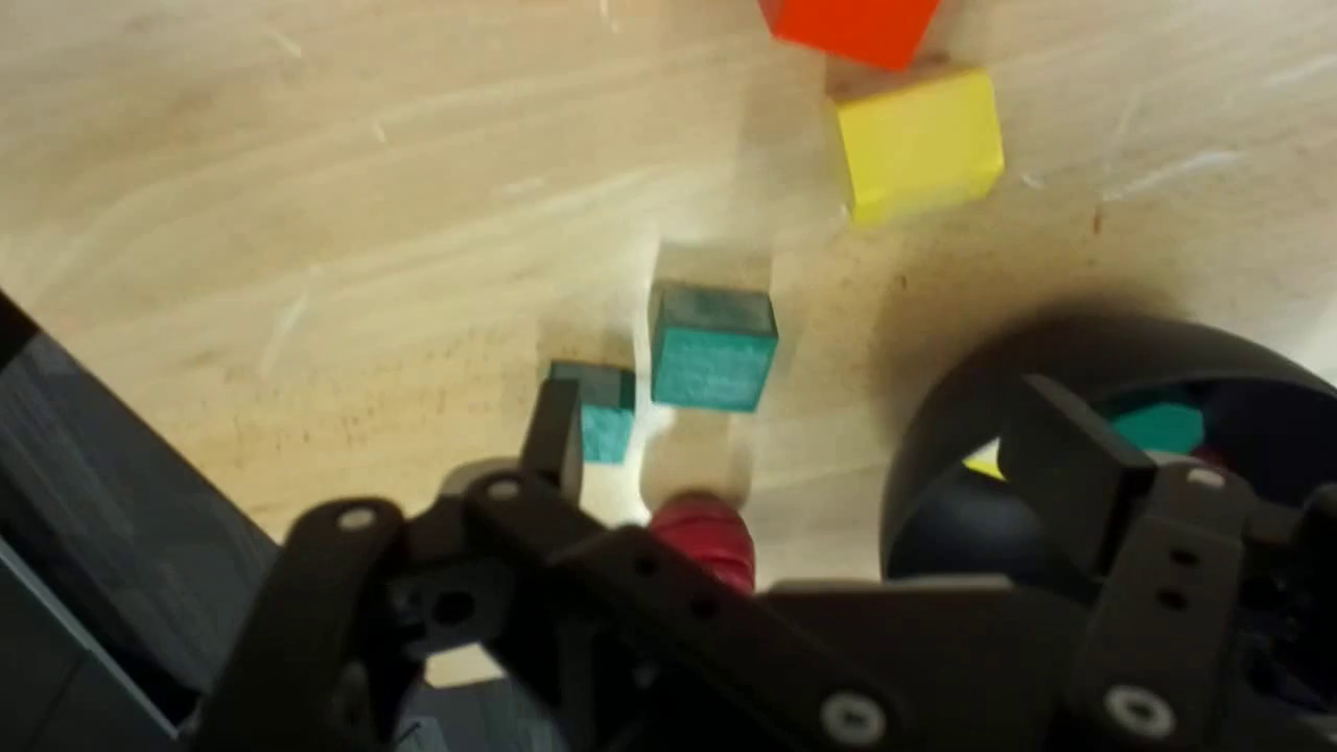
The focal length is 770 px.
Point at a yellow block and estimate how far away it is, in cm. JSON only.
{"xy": [921, 139], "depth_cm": 20.8}
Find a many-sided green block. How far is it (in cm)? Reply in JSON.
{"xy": [606, 382], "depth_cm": 29.7}
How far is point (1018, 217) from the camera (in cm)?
26.3
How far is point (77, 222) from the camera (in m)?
0.255
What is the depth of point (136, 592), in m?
1.968
